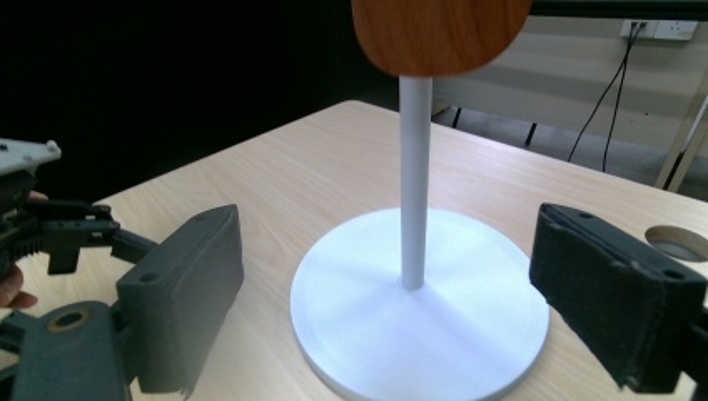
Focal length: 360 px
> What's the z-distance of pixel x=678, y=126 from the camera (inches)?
About 46.0in.
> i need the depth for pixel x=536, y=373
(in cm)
About 24.3cm.
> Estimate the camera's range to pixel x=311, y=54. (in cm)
About 156.0cm.
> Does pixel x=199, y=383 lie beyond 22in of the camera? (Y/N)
N.
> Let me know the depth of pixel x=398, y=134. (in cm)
About 57.3cm.
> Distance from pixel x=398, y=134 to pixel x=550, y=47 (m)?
About 1.077m.
